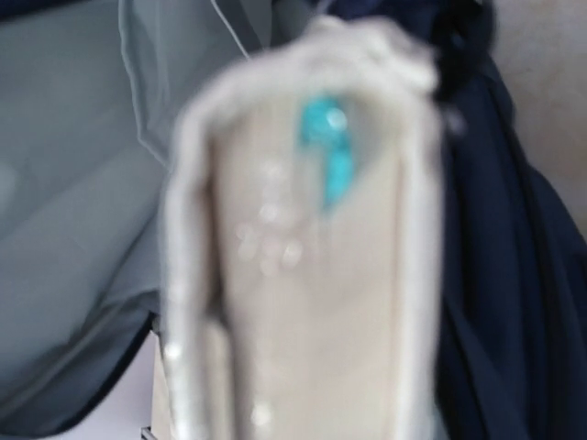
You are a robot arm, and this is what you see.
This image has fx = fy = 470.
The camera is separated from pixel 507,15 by 0.289 meters.
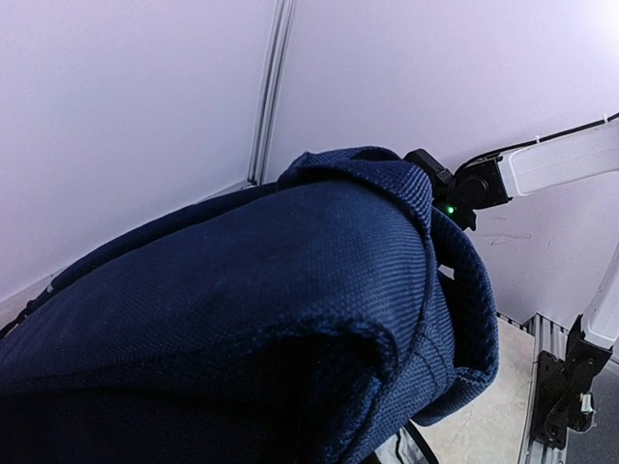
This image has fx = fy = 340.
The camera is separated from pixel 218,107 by 0.637 meters.
